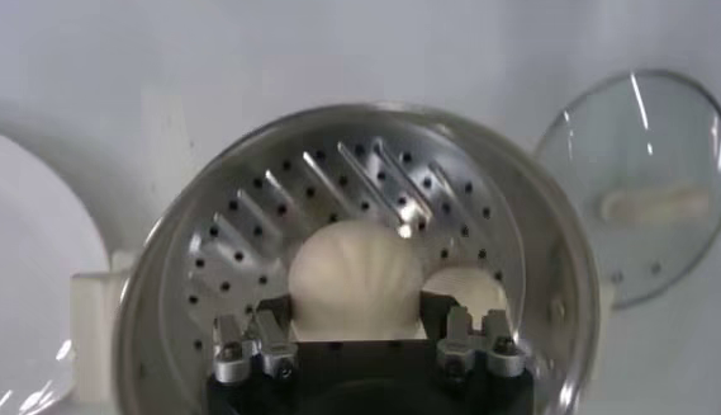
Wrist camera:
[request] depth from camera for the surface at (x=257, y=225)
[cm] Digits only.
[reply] 29.6
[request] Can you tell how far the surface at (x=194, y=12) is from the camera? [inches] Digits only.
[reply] 15.3
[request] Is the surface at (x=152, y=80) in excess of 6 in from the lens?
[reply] Yes
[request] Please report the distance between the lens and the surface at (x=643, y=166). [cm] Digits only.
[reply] 52.4
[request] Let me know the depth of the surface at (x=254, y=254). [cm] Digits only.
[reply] 29.9
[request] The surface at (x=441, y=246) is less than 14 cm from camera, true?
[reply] No
